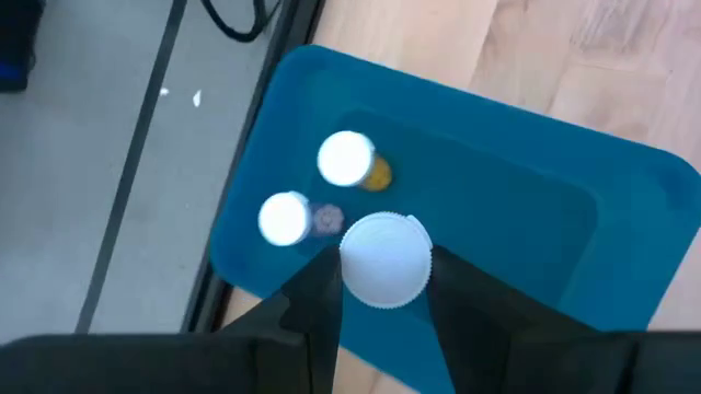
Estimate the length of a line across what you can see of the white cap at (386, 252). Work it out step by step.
Real size ≈ 2.7 cm
Opposite edges: (386, 212), (386, 309)
Size in pixels = 309 - 212 = 97 px
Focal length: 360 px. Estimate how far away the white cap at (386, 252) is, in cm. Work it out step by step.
Depth = focal length · real size / size in pixels = 360 · 2.7 / 97 = 10.0 cm
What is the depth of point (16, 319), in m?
1.561
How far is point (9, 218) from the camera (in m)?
1.614
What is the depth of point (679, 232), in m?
0.125
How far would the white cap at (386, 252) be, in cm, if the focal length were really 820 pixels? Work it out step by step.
Depth = focal length · real size / size in pixels = 820 · 2.7 / 97 = 22.8 cm
